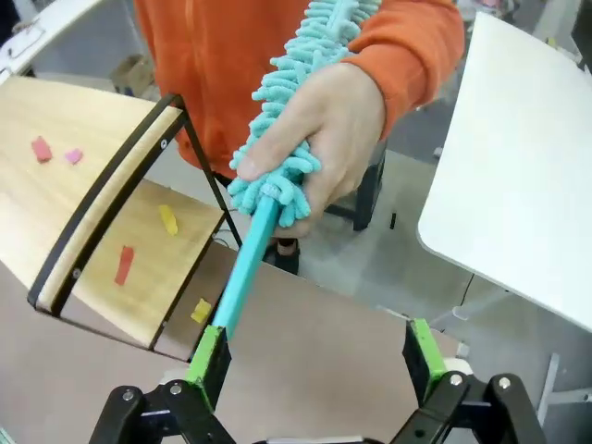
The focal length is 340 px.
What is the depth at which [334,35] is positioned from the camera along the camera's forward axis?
0.239 meters

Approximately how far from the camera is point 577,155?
2.220 feet

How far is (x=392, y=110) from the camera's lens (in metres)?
0.225

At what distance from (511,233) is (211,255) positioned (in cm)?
59.1

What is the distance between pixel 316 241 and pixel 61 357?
1163 millimetres

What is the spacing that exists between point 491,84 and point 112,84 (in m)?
2.399

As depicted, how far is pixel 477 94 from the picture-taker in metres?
0.763

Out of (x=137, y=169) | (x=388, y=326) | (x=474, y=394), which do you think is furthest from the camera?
(x=388, y=326)

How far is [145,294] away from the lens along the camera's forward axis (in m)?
0.381

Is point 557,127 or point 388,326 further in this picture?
point 557,127

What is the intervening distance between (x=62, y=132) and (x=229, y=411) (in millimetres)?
446

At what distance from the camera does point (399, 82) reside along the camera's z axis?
0.712ft

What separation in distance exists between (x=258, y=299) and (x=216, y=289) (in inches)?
2.92

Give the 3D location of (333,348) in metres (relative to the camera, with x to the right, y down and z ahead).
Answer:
(0.061, 0.187, 0.500)

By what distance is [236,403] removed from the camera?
1.525ft

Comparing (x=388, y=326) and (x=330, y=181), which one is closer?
(x=330, y=181)

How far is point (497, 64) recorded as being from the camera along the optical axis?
2.725ft

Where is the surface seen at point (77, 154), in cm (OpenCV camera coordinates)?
(-19.9, -6.9, 25.5)

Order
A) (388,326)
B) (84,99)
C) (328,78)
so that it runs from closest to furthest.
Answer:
1. (328,78)
2. (84,99)
3. (388,326)

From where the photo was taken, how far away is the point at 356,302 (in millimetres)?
532

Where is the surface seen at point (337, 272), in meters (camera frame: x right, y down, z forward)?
(0.184, 0.186, 1.432)

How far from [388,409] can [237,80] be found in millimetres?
585

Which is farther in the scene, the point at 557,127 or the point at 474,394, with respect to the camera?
the point at 557,127
